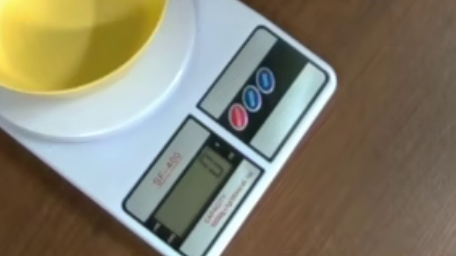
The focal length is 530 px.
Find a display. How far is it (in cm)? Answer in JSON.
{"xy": [207, 174], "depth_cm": 30.8}
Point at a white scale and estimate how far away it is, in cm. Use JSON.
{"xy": [171, 144], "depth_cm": 30.9}
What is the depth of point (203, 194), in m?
0.305
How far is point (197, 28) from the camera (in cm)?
32.8
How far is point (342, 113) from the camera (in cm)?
33.6
